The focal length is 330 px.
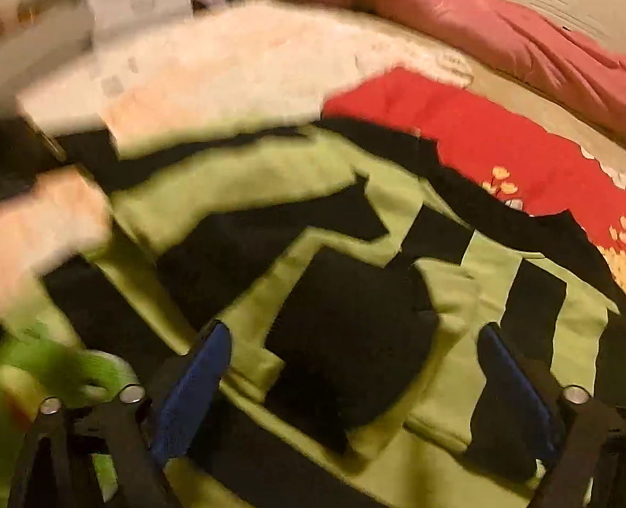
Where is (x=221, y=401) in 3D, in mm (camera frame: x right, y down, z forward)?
(-46, 71, 144)

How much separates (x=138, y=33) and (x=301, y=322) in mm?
1562

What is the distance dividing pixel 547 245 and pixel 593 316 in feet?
0.231

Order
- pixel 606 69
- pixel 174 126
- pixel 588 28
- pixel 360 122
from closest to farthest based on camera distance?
pixel 360 122, pixel 174 126, pixel 606 69, pixel 588 28

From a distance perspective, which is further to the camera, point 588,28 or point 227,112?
point 588,28

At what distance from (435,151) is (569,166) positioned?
0.208 meters

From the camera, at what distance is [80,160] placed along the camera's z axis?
0.371 feet

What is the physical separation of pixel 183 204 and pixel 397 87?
0.293 m

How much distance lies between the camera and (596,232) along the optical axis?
0.787 ft

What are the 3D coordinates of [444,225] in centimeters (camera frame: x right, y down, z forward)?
(9.3, -2.0, 22.0)

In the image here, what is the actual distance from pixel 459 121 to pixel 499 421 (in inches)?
12.25

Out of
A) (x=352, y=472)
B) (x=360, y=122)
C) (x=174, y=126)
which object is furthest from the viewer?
(x=174, y=126)

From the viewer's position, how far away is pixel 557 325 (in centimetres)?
17.6

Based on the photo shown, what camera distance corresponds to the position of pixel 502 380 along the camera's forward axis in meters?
0.084

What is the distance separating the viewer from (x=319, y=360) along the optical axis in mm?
140

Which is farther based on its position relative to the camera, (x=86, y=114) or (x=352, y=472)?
(x=86, y=114)

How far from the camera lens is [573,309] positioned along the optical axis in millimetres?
181

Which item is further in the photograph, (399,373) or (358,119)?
(358,119)

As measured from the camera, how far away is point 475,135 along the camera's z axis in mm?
314

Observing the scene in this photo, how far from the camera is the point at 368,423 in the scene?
12.8cm

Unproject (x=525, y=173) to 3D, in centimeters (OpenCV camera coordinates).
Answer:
(21.9, -8.3, 28.2)

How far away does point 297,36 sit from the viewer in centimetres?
52.3

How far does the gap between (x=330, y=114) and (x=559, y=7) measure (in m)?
2.467
